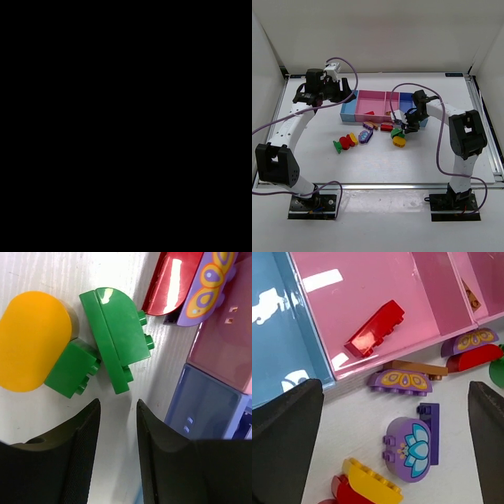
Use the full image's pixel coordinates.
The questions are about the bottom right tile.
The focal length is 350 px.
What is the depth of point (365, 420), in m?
0.370
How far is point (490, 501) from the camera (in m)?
0.110
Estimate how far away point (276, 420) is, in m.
0.102
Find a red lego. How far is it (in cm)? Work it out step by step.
Pixel: (376, 328)
Endpoints: (352, 354), (399, 307)
Span in the image = sqrt((399 - 352)^2 + (354 - 307)^2) = 66 px
Actual span: about 6.8 cm
Depth = focal length * actual span / span in the image = 350 * 6.8 / 66 = 36.1 cm
